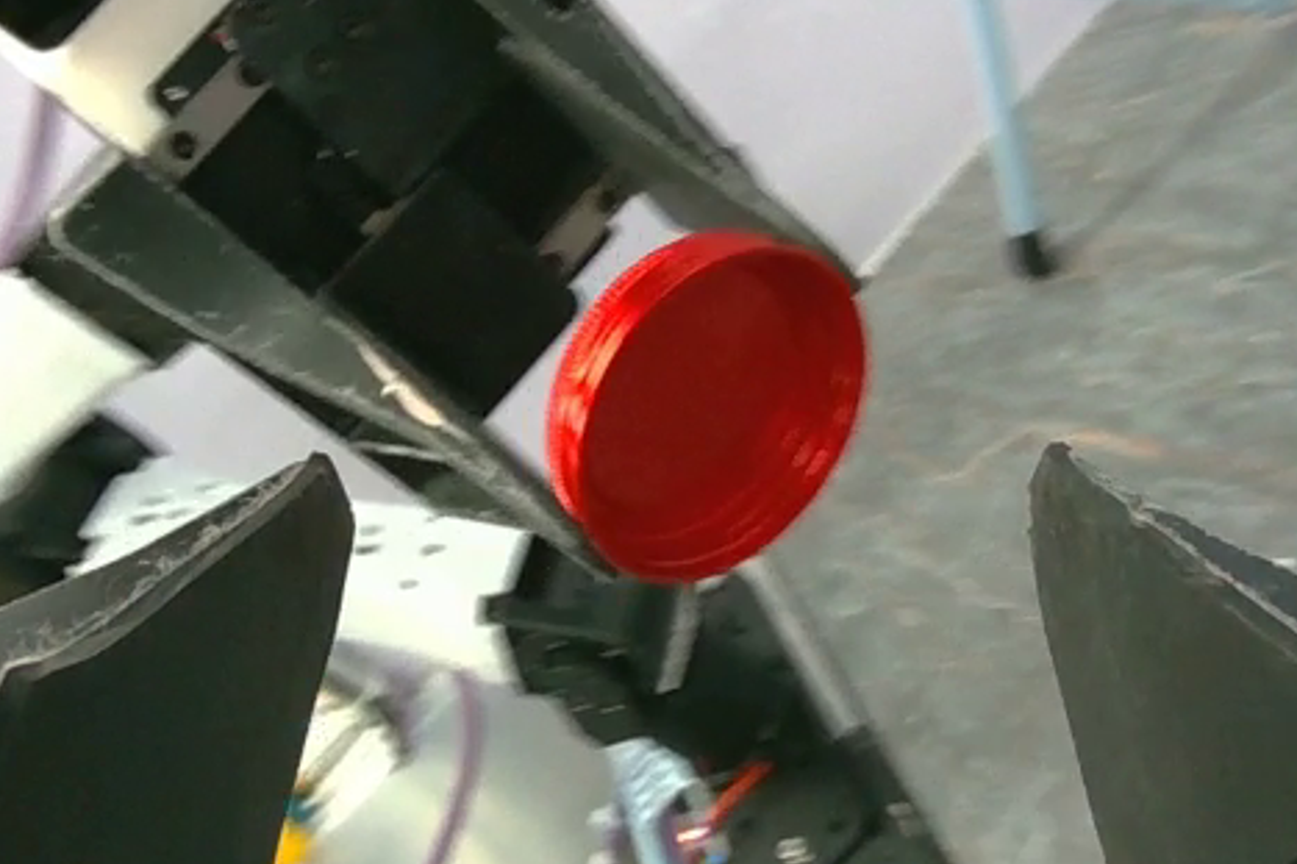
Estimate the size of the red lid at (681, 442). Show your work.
Real span ≈ 6.1 cm
Edge pixels: (619, 568), (781, 245)
Apparent span = √((781 − 619)² + (568 − 245)²) = 361 px
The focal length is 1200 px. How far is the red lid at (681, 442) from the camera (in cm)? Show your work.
Distance from the camera = focal length × real span ÷ apparent span = 1200 × 6.1 ÷ 361 = 20.3 cm
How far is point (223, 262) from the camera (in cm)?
22.5
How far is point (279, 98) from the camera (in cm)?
25.1
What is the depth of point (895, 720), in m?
0.508
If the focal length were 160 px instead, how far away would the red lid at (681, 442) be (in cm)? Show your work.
Distance from the camera = focal length × real span ÷ apparent span = 160 × 6.1 ÷ 361 = 2.7 cm
